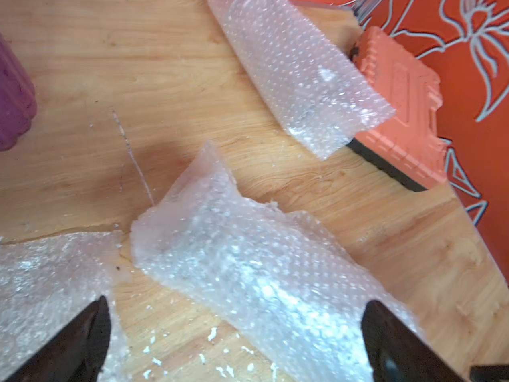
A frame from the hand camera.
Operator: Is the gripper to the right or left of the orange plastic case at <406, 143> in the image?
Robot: left
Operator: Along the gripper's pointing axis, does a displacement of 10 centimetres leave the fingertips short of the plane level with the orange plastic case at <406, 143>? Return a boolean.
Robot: true
